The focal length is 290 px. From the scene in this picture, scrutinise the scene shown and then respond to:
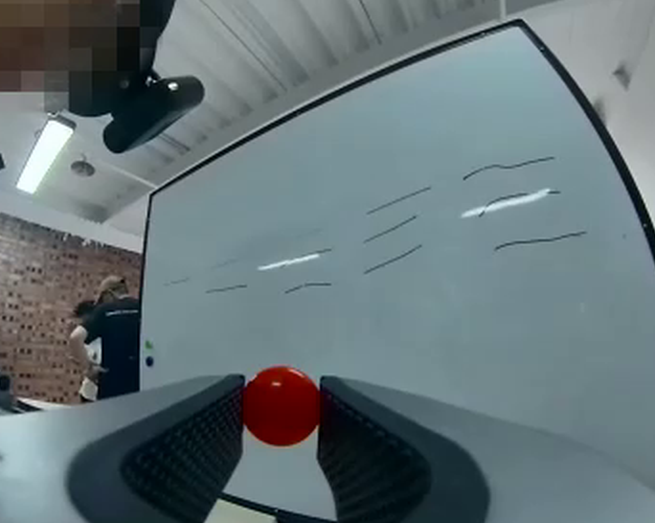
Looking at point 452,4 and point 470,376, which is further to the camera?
point 452,4

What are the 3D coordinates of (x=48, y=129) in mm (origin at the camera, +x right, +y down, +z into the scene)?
(-1893, -894, 1307)

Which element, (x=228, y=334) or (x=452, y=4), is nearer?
(x=228, y=334)

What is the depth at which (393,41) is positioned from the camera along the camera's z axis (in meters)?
1.691

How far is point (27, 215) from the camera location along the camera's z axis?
227.7 cm

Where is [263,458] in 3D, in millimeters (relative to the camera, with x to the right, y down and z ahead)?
(-119, 411, 532)

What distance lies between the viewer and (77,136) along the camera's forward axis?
6.008 feet

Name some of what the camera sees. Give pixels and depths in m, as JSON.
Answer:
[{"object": "round red magnet", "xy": [282, 405], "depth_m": 0.101}, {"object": "whiteboard", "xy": [431, 257], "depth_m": 0.495}]

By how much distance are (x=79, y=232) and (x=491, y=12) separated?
467.2 cm

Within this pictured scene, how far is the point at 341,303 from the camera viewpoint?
546 millimetres

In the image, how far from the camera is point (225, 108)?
6.768 feet

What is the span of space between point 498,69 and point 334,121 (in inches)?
14.97

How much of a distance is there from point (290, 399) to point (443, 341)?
0.417 meters

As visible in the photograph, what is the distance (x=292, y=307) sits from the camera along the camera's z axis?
1.930 feet

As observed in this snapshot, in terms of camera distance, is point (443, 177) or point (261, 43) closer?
point (443, 177)

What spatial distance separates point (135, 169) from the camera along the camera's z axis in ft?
8.141

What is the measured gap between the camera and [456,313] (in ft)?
1.509

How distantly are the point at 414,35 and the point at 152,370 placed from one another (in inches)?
92.58
